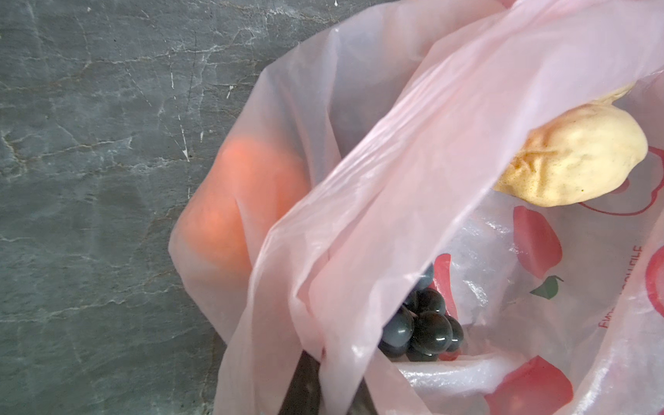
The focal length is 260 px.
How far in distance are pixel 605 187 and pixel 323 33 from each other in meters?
0.19

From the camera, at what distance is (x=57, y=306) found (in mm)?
111

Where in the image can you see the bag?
[419, 135]

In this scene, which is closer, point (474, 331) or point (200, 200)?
point (200, 200)

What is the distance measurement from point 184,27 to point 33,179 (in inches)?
4.25

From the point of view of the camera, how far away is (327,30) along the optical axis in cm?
18.0

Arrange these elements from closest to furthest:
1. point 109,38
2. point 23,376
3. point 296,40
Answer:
point 23,376 < point 109,38 < point 296,40

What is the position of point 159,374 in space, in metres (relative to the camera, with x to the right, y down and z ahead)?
(-0.078, 0.071, 0.117)

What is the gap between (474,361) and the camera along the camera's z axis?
0.14 metres

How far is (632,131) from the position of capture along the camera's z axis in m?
0.13

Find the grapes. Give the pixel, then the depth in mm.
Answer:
[427,328], 128 mm

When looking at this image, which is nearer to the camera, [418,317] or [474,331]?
[418,317]

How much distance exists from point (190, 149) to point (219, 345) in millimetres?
96

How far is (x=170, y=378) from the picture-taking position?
0.387ft

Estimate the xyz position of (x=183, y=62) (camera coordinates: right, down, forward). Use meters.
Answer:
(-0.087, -0.079, 0.149)

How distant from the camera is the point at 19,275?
0.11m

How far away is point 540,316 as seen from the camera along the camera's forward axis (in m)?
0.17

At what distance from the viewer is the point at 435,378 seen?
0.432ft

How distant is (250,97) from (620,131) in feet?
0.64
